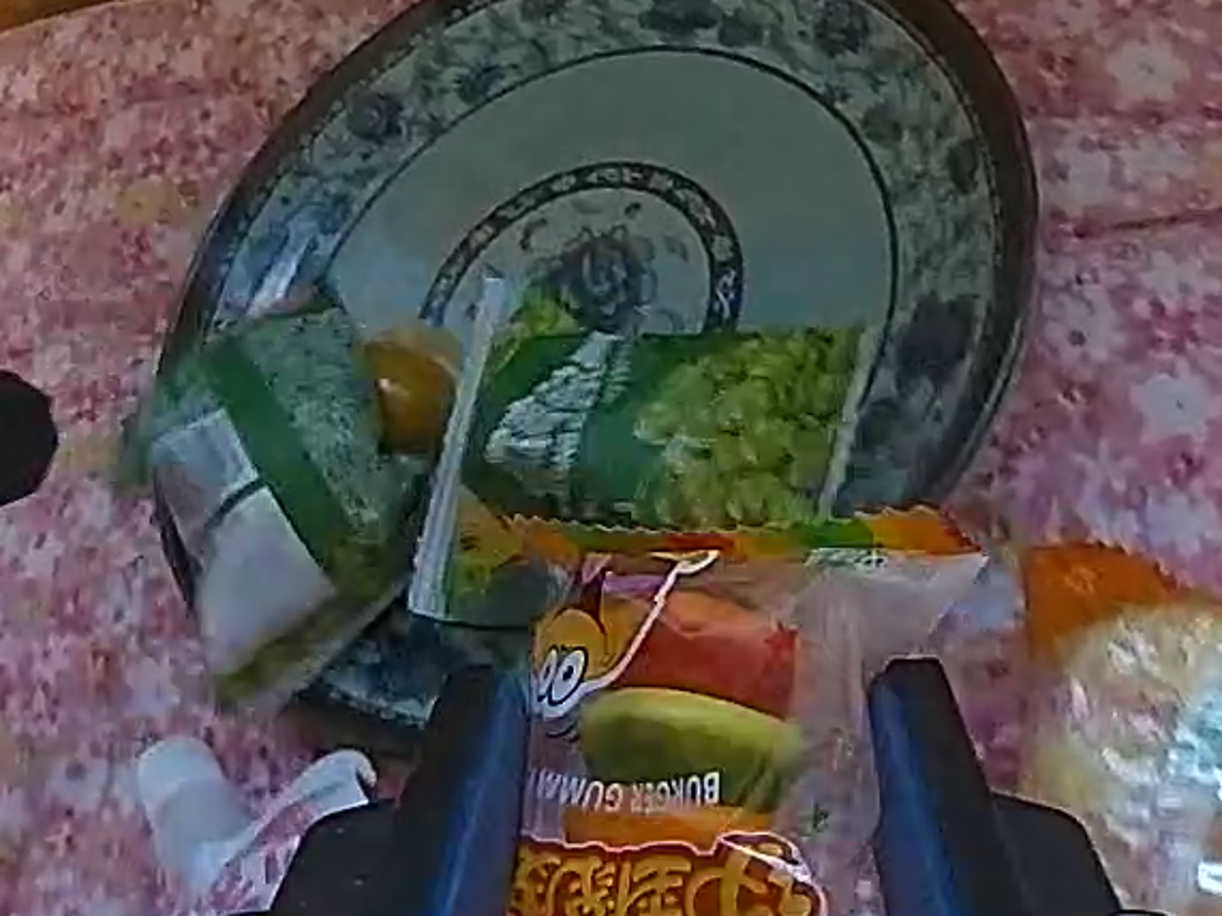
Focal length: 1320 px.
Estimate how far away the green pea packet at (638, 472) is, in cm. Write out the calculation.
Physical span ≈ 5.9 cm
Edge pixels: (441, 446), (834, 499)
Apparent span = √((834 − 441)² + (499 − 446)²) = 397 px
Depth = focal length × physical span ÷ apparent span = 1320 × 5.9 ÷ 397 = 19.6 cm
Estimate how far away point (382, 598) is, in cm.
20.3
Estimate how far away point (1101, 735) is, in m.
0.155
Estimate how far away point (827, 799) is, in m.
0.109
